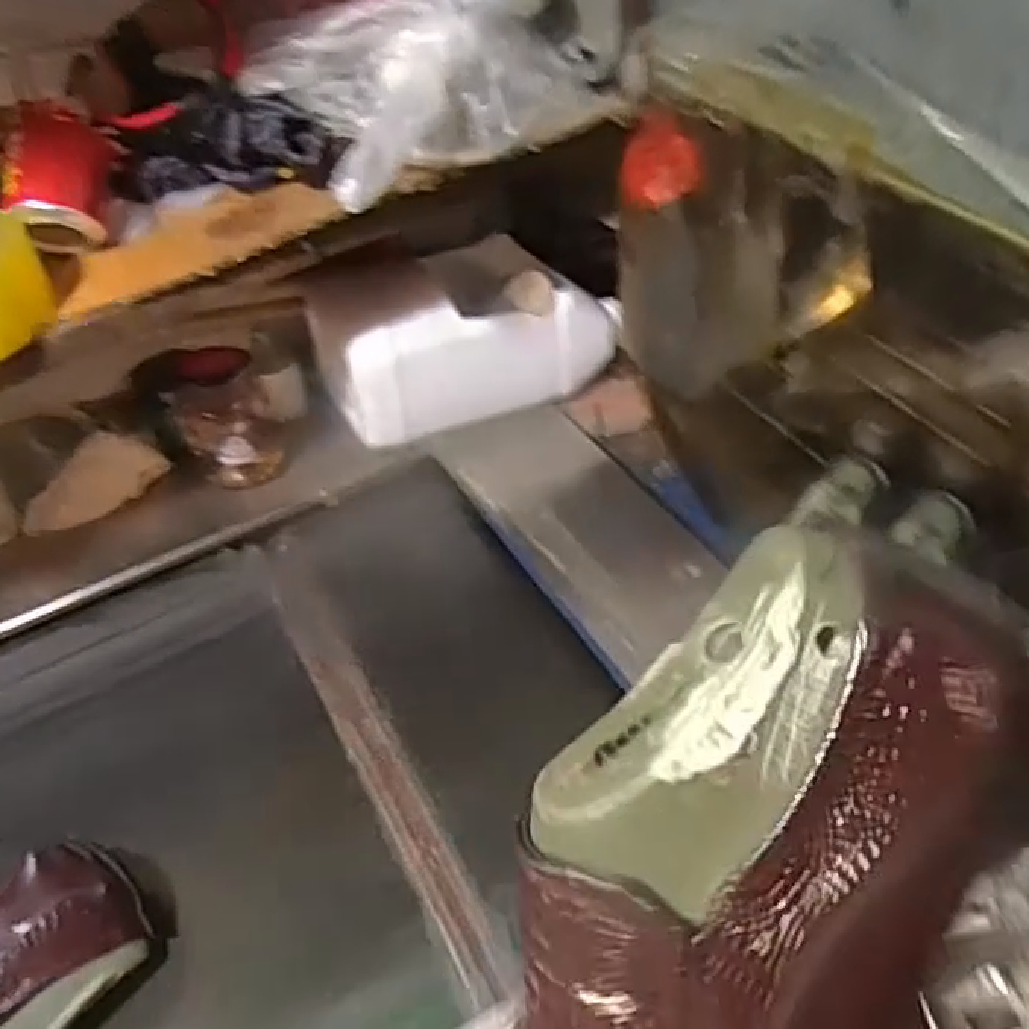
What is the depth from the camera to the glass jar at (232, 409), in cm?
85.9
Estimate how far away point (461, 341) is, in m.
0.867
